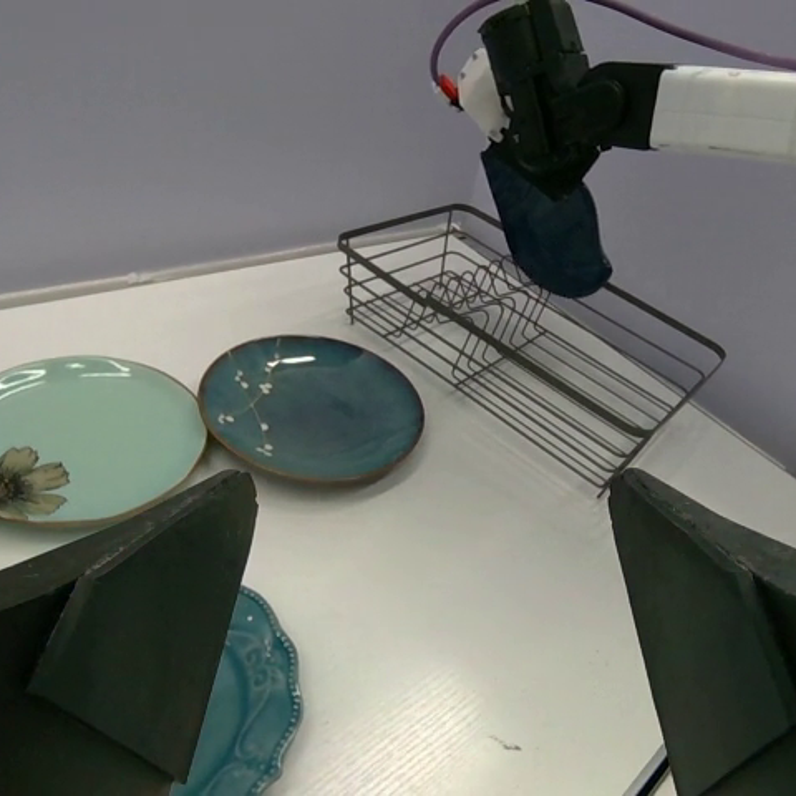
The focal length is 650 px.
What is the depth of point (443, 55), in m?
0.869
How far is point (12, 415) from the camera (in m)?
0.534
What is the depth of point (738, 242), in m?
0.809
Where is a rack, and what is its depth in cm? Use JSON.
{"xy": [587, 377], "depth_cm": 82.7}
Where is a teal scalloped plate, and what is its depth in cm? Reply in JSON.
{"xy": [251, 722], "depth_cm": 40.0}
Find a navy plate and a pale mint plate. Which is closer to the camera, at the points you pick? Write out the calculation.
Navy plate: at (314, 410), depth ≈ 63.8 cm
Pale mint plate: at (67, 440), depth ≈ 53.3 cm
Depths: 53.3 < 63.8
Answer: pale mint plate
